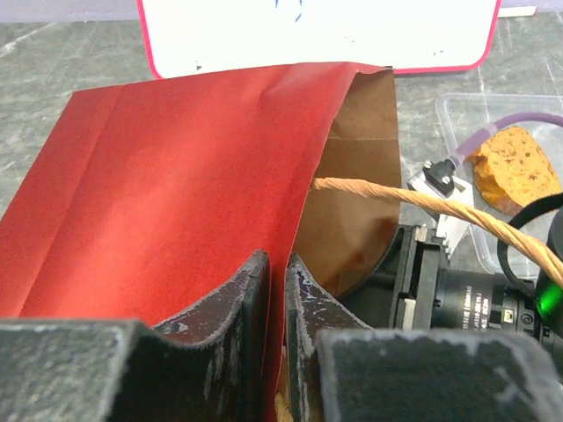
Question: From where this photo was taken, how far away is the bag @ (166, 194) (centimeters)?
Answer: 20.1

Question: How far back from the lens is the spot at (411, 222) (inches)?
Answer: 16.1

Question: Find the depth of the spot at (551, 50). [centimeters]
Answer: 56.1

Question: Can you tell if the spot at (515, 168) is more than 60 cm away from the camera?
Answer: no

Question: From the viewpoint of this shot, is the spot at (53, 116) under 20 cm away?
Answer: no

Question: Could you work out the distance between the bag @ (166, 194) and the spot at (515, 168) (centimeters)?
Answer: 39.6

